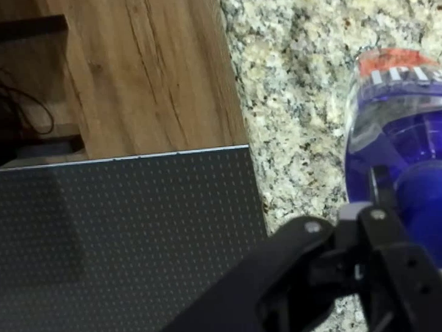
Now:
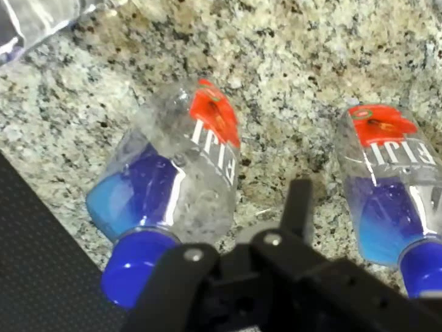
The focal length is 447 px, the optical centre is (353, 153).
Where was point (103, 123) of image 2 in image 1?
hidden
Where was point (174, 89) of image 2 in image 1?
out of view
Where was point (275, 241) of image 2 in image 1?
on the gripper
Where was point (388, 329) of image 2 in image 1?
on the gripper
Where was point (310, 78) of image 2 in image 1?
out of view
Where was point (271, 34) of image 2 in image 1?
out of view
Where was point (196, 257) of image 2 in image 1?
on the gripper
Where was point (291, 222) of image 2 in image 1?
on the gripper
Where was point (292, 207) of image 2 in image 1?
on the gripper
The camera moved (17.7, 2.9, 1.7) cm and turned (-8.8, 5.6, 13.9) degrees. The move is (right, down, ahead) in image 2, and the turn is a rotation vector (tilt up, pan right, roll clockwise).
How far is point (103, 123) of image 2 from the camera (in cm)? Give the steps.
Match in image 1: hidden, so can't triangulate
Estimated depth ~ 33.9 cm
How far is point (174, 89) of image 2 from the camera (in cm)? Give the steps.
Match in image 1: out of view, so can't triangulate
Estimated depth ~ 30.9 cm
